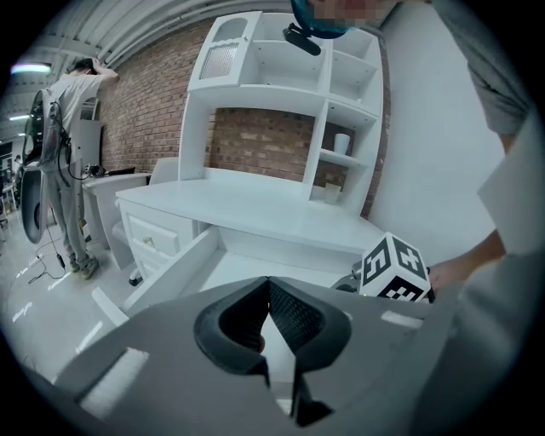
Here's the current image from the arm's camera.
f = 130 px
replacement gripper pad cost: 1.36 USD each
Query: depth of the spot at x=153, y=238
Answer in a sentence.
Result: Along the camera's viewing axis, the spot at x=153, y=238 is 0.326 m out.
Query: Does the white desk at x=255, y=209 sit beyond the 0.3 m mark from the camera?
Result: Yep.
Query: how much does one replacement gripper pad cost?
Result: Each replacement gripper pad costs 1.36 USD.
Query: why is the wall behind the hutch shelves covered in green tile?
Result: it isn't, it's brick
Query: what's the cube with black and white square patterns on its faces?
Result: a fiducial marker cube
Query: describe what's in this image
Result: A wrist or hand-held gripper camera view shows a white desk with a hutch and an open drawer against a brick wall, with a patterned marker cube at right and a person standing in the background at left.
